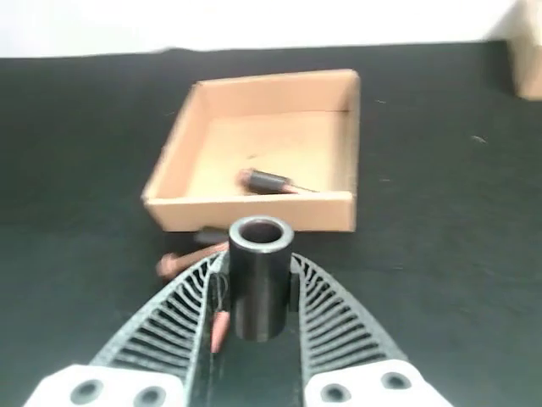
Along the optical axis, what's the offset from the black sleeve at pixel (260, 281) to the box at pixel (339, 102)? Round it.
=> 26 cm
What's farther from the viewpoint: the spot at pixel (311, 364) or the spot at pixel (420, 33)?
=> The spot at pixel (420, 33)
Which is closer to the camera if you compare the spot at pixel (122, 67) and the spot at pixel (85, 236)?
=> The spot at pixel (85, 236)
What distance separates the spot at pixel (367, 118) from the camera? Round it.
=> 38 cm
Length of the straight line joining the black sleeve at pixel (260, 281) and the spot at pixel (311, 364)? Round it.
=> 3 cm
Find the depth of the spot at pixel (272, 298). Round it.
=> 12 cm
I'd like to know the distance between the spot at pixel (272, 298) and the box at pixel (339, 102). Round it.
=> 29 cm
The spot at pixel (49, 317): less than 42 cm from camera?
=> Yes
